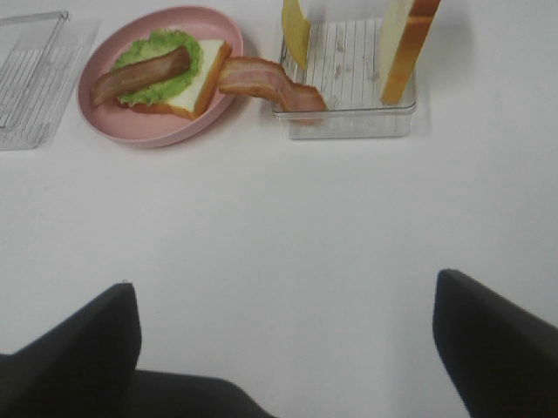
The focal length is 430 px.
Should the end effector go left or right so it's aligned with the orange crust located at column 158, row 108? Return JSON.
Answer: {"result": "left"}
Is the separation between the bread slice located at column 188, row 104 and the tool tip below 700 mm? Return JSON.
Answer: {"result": true}
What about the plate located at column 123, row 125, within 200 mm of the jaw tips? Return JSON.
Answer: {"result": false}
